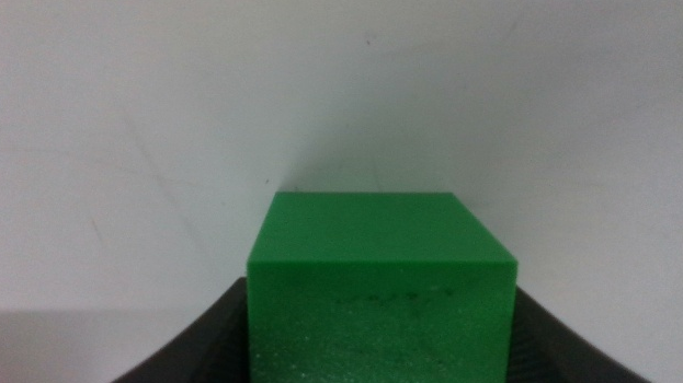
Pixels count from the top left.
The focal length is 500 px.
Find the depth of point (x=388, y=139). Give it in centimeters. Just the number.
13.8
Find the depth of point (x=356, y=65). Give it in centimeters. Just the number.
13.2
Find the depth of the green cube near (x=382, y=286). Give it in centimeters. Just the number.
9.5
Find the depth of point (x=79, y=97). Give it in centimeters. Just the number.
13.2
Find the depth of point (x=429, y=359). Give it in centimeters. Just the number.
9.9
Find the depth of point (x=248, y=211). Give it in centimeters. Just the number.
14.3
